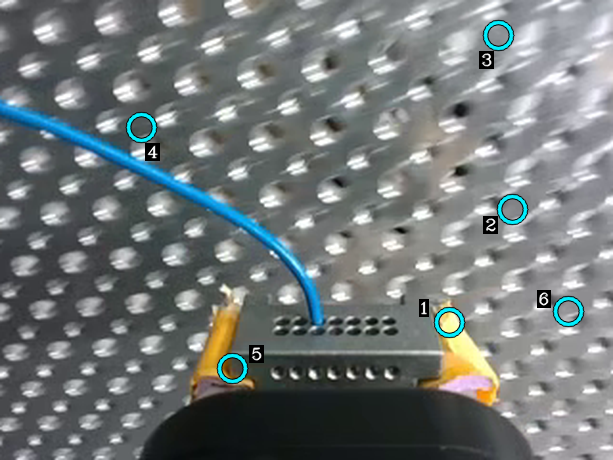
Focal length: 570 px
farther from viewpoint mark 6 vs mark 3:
mark 6
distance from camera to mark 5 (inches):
4.5
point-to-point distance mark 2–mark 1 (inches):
3.1
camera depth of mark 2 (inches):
7.4
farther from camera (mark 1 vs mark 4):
mark 4
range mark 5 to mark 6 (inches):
5.5
